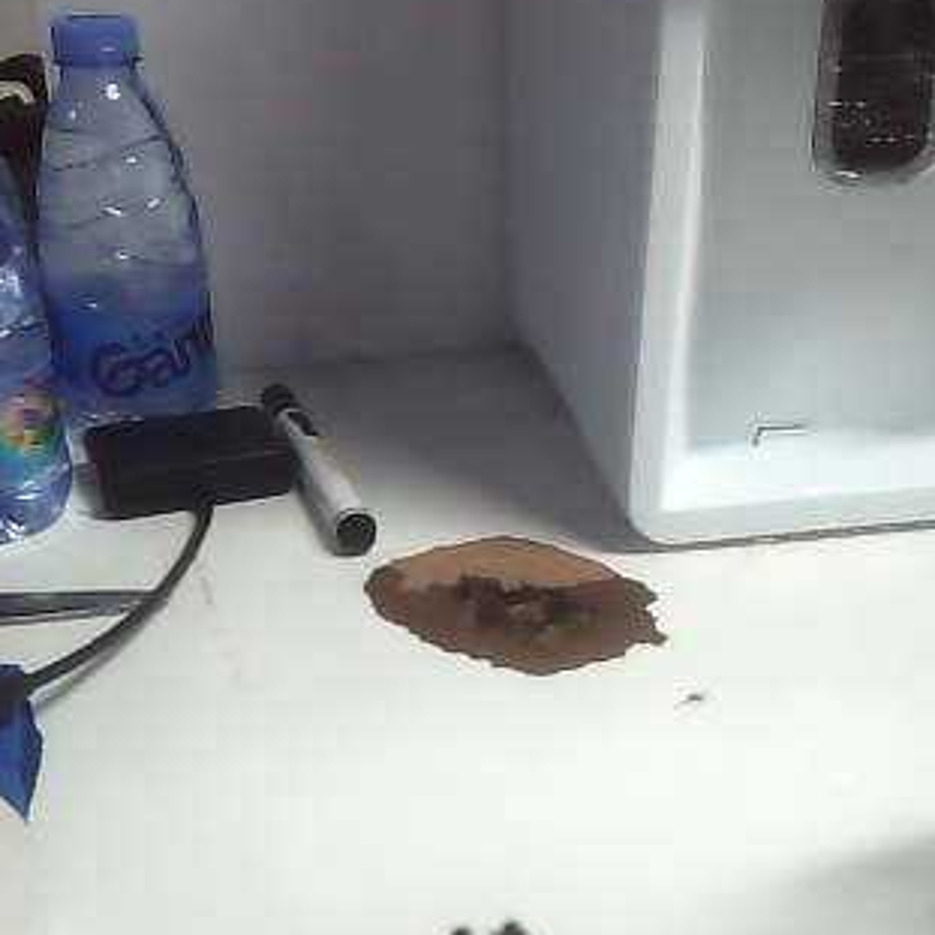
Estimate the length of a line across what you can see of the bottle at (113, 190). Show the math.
True size ~ 15.2 cm
Endpoints: (89, 16), (145, 415)
Size in the image = sqrt((145 - 89)**2 + (415 - 16)**2) = 403 px
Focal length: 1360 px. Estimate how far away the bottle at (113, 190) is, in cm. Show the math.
Depth = focal length * true size / size in the image = 1360 * 15.2 / 403 = 51.3 cm
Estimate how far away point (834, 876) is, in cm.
35.5
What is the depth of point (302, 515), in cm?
52.8
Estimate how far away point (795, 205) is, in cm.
46.7
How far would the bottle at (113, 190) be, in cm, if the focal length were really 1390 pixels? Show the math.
Depth = focal length * true size / size in the image = 1390 * 15.2 / 403 = 52.4 cm
